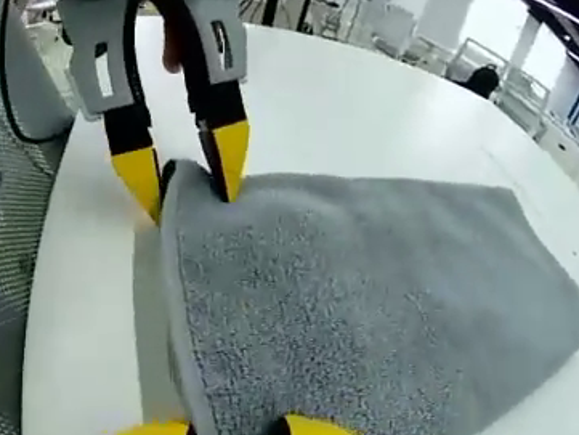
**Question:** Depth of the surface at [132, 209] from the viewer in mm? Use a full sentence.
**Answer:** The surface at [132, 209] appears at a camera distance of 181 mm.

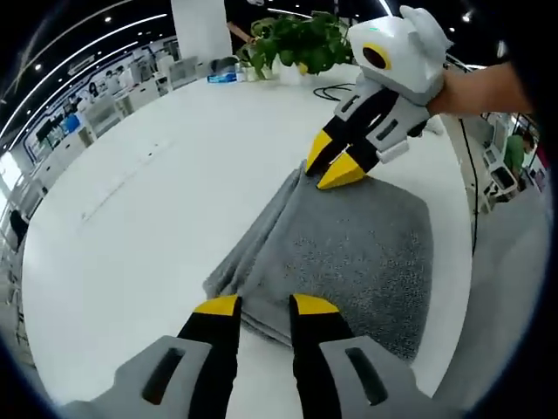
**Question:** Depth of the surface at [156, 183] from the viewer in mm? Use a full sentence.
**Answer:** The surface at [156, 183] appears at a camera distance of 254 mm.

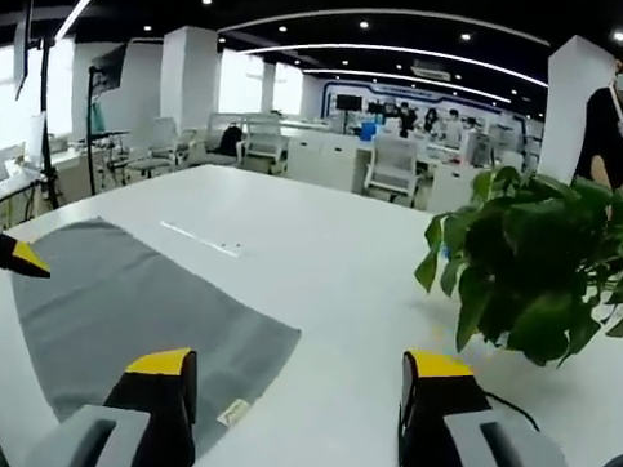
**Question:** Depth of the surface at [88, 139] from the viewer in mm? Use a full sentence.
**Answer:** The surface at [88, 139] appears at a camera distance of 1480 mm.

